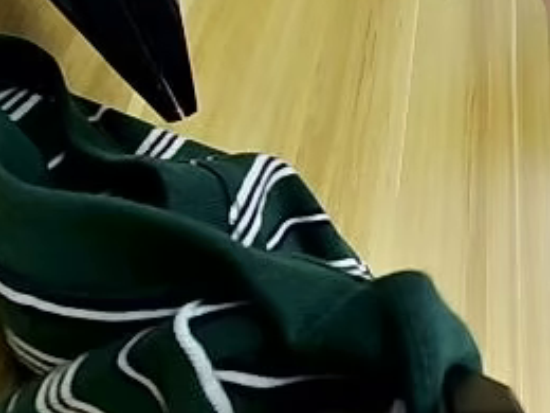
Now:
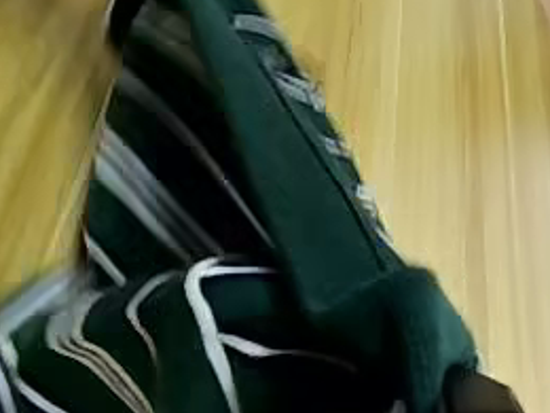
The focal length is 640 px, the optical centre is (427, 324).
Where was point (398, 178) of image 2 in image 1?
[402, 205]
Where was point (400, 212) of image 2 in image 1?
[403, 239]
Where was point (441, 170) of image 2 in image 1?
[446, 197]
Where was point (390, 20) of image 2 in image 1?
[403, 50]
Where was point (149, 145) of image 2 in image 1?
moved
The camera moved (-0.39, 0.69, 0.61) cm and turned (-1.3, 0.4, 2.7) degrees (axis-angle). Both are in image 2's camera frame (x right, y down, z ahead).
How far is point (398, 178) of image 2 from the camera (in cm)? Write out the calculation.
Same point in image 1: (402, 205)
Lens distortion: small
With the camera's turn undone = (402, 205) rotated by (1.3, -0.4, -2.7) degrees = (391, 191)
Disparity in y = 191 - 178 = 13 px
Pixels from centre = 191 - 324 = -133 px
Depth = (focal length × move down - pixels from centre × move ahead) / disparity = (640 × 0.69 - (-133) × 0.61) / 13 = (441.6 - (-81.13)) / 13 = 522.73 / 13 = 40.2 cm
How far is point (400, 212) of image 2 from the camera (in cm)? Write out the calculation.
Same point in image 1: (403, 239)
Lens distortion: small
With the camera's turn undone = (403, 239) rotated by (1.3, -0.4, -2.7) degrees = (394, 225)
Disparity in y = 225 - 212 = 13 px
Pixels from centre = 225 - 324 = -99 px
Depth = (focal length × move down - pixels from centre × move ahead) / disparity = (640 × 0.69 - (-99) × 0.61) / 13 = (441.6 - (-60.39)) / 13 = 501.99 / 13 = 38.6 cm
